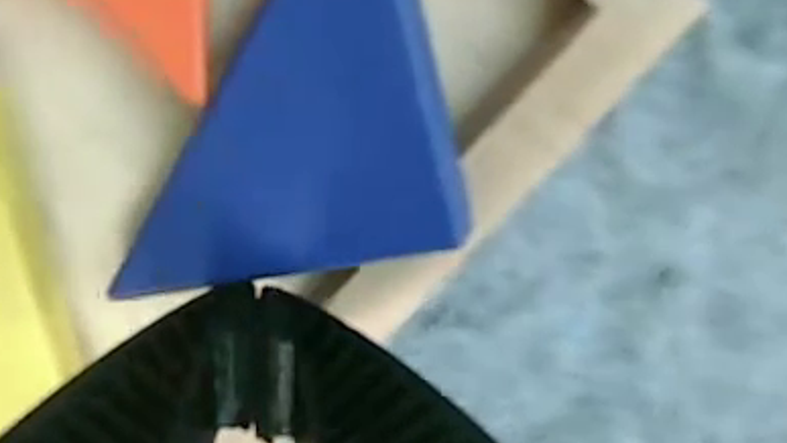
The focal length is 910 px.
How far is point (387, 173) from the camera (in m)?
0.111
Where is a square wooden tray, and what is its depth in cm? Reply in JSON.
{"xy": [554, 5], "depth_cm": 11.0}
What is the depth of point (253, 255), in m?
0.119
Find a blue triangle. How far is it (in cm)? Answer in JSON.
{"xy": [320, 161], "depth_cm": 11.3}
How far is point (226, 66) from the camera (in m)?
0.114
